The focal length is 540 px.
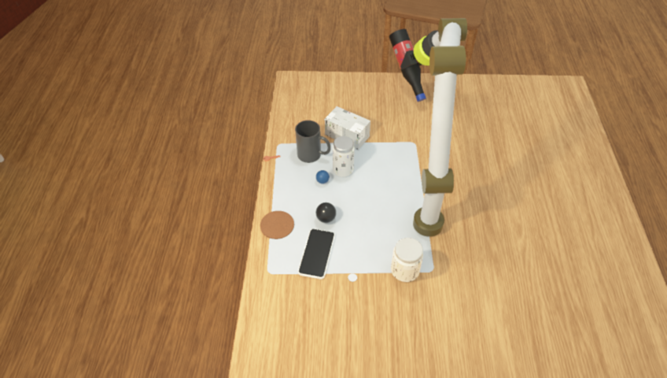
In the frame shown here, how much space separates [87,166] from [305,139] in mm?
1391

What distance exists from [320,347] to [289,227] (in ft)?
1.14

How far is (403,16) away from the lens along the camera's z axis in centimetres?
243.7

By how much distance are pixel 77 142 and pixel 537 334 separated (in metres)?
2.20

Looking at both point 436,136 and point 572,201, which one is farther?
point 572,201

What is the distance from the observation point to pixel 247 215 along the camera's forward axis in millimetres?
2290

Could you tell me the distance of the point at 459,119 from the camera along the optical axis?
5.703 feet

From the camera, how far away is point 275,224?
4.839 ft

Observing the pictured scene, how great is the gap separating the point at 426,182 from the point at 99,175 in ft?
5.61

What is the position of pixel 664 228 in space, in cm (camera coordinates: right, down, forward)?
(136.1, 16.3, 223.3)

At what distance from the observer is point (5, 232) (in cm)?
224.2

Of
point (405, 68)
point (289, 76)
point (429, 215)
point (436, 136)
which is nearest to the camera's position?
point (436, 136)

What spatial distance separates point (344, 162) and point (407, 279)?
1.253 feet

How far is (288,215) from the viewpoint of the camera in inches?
58.85

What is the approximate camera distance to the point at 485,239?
144.7cm

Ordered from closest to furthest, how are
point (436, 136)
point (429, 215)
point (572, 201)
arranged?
1. point (436, 136)
2. point (429, 215)
3. point (572, 201)

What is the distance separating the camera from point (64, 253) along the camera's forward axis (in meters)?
2.18

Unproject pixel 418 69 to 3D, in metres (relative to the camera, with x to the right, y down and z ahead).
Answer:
(0.267, -0.376, 1.713)

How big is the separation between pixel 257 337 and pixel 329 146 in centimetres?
58.3

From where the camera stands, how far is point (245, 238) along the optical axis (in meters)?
2.22

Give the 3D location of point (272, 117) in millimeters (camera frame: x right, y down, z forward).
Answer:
(-196, -229, 1748)

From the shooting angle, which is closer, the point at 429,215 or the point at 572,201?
the point at 429,215
